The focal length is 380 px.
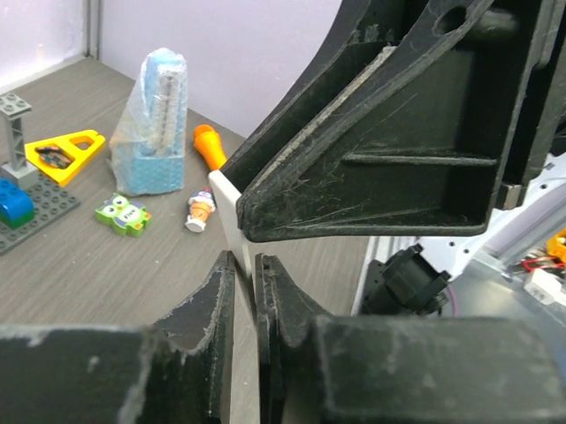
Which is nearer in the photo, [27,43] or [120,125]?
[120,125]

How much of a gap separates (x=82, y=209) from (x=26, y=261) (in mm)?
110

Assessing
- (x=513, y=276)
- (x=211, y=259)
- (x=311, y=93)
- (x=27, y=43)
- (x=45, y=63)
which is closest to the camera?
(x=311, y=93)

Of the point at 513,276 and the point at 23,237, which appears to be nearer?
the point at 23,237

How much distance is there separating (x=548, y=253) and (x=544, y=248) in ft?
0.06

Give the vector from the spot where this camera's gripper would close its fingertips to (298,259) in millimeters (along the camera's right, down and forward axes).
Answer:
(37, 60, 490)

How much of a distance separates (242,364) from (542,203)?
0.64 meters

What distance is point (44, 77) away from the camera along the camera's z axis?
71.4 cm

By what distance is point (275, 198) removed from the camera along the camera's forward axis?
11.0 centimetres

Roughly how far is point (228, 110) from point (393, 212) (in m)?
0.75

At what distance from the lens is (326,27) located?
26.61 inches

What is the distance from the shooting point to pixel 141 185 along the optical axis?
588 millimetres

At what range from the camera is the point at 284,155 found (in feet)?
0.38

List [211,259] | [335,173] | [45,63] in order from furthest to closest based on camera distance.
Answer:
[45,63], [211,259], [335,173]

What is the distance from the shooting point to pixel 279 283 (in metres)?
0.11

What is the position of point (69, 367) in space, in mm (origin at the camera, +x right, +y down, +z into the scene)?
(-18, 13, 31)

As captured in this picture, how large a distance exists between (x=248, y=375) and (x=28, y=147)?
0.47 metres

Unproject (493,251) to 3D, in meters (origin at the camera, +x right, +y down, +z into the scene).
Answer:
(0.450, 0.084, 0.842)

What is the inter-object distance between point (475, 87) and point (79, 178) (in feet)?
1.96

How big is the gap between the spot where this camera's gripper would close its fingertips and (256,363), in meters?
0.39

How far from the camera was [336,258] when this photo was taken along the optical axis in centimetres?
67.3

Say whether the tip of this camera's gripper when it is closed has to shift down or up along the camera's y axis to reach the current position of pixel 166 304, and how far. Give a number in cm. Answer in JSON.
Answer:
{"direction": "down", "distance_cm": 10.4}

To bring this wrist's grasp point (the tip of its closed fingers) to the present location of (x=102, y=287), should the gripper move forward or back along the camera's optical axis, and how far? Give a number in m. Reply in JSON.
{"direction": "forward", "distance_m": 0.331}

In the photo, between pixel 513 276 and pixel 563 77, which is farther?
pixel 513 276

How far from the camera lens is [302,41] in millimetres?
702

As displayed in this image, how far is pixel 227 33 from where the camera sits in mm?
735

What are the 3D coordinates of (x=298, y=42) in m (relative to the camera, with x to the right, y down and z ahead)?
(0.027, -0.312, 0.706)
